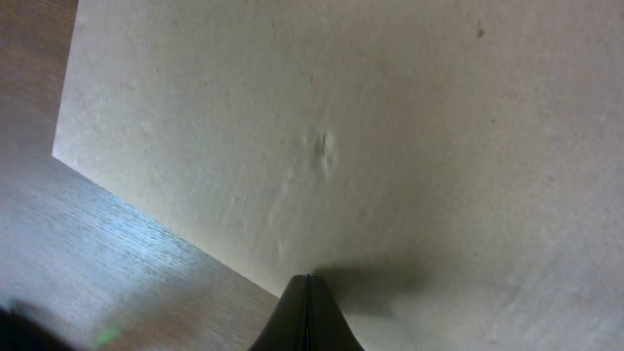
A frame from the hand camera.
What's the depth of the point at x=78, y=62 in this frame (cm)? Leave out the unit.

11.5

Find the real distance, not the image one, between the point at x=401, y=21 and the point at x=537, y=175. (Unit: cm) Leave out the unit.

5.0

Please tell me the depth of the point at x=378, y=101 as seen from the camera. (Unit: cm) Leave out the unit.

8.4

